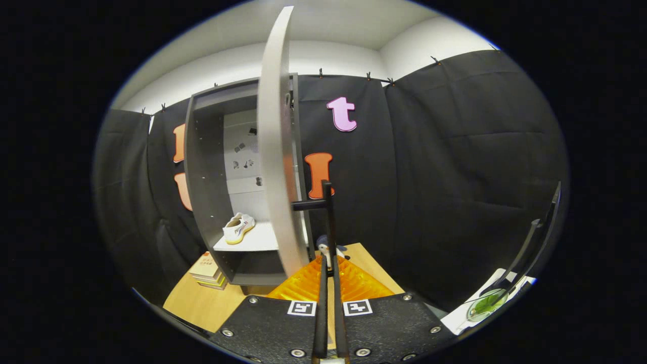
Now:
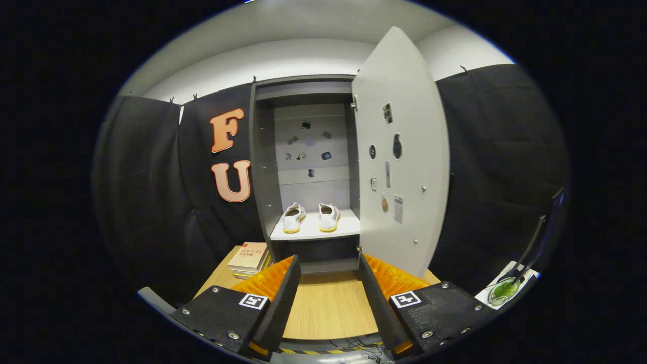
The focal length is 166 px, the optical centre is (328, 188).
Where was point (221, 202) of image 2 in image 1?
[185, 211]
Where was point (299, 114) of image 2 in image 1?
[246, 119]
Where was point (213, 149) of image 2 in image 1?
[175, 159]
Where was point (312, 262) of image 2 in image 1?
[264, 273]
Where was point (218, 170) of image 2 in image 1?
[179, 180]
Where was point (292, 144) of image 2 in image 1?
[239, 151]
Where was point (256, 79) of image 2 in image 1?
[216, 85]
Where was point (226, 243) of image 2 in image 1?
[196, 251]
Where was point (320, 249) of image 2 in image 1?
[272, 260]
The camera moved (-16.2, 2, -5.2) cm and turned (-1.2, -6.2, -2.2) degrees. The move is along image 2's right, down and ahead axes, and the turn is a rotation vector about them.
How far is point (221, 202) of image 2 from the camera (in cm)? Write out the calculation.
Match in image 1: (185, 211)
Lens distortion: too large to triangulate
Estimated depth ≈ 94.6 cm
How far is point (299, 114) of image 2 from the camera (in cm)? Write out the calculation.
Match in image 1: (246, 119)
Lens distortion: too large to triangulate
Estimated depth ≈ 77.6 cm
